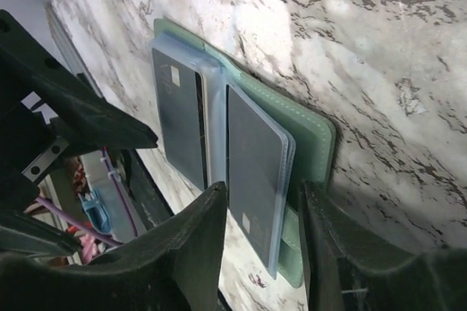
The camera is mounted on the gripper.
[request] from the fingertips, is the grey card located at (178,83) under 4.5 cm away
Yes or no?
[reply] no
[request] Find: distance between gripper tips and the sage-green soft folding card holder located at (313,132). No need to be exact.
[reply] 3 cm
